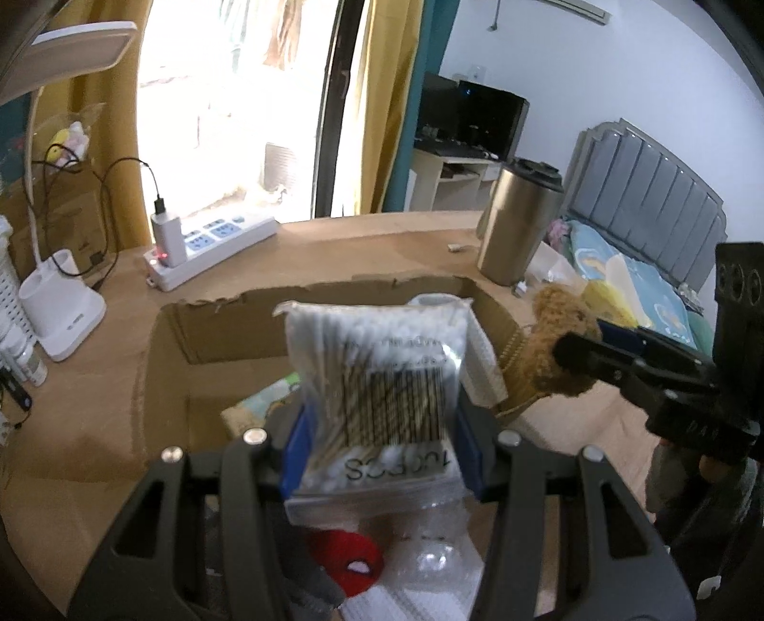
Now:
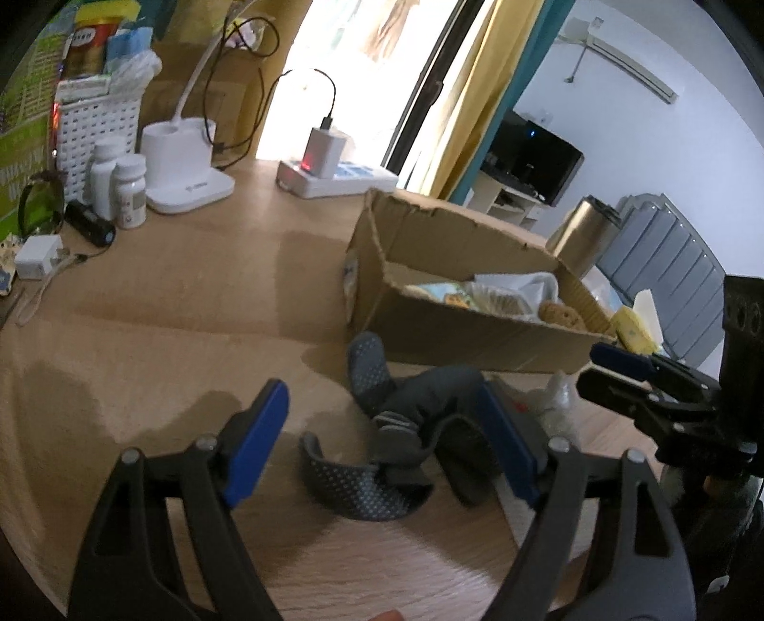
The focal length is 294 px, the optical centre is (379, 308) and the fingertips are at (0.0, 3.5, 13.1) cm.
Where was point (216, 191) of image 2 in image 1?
[91, 318]
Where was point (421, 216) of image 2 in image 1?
[233, 306]
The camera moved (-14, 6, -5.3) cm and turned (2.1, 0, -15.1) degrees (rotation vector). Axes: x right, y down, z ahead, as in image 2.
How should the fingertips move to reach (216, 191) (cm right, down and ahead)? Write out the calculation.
Match in image 1: (91, 318)
Lens distortion: too large to triangulate
Depth ≈ 25.0 cm
Right of the camera ≈ -16.8 cm
Down from the camera ≈ -12.1 cm
From the fingertips = (right, down, depth) - fingertips = (-16.8, -12.1, 25.0) - (0.0, 3.5, 13.1) = (-16.8, -15.6, 11.9) cm
Is that point where the fingertips would close? no
